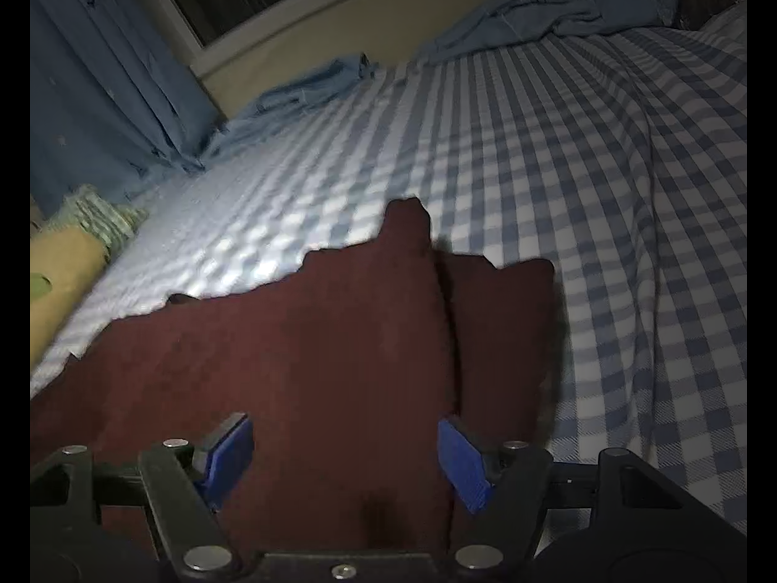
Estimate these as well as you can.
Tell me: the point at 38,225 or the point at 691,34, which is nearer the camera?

point at 691,34

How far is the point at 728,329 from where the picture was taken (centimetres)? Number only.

21.9

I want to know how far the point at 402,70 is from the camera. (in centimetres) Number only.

104.8

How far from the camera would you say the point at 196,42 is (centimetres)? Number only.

126.8

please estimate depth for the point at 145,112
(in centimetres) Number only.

113.1

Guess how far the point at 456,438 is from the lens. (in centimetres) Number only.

10.8

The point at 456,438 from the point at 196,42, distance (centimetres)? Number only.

157.9

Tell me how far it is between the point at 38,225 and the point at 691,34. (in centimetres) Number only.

209.7

